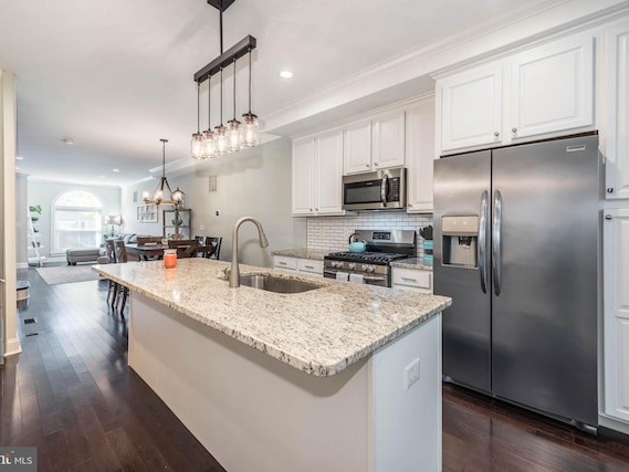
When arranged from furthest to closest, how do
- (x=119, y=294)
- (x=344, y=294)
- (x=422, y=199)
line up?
(x=119, y=294) > (x=422, y=199) > (x=344, y=294)

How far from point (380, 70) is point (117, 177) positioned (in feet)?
29.9

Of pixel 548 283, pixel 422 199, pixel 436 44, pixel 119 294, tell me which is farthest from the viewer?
pixel 119 294

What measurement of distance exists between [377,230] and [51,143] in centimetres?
575

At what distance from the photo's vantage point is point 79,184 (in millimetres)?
10433

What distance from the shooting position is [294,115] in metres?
3.52

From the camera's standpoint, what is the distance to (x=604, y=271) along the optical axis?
1800 millimetres

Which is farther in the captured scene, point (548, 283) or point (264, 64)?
point (264, 64)

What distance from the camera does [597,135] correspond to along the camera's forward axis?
69.3 inches

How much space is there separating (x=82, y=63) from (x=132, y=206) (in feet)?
28.3

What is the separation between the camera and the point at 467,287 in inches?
86.4

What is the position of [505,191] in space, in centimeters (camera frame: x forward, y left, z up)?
(202, -125, 29)

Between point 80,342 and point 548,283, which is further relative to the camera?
point 80,342

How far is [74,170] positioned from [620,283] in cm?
1040

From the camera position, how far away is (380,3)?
1.94 metres

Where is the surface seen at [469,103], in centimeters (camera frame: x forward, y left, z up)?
(227, -114, 97)

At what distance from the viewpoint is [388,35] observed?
2247 mm

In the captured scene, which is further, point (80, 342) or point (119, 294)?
point (119, 294)

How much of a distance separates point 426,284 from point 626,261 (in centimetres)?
119

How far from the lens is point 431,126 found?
2756mm

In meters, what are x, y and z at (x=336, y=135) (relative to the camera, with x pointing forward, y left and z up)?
(3.51, -0.25, 1.14)

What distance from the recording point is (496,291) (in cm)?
206

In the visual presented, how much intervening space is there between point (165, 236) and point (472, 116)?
7.22 meters
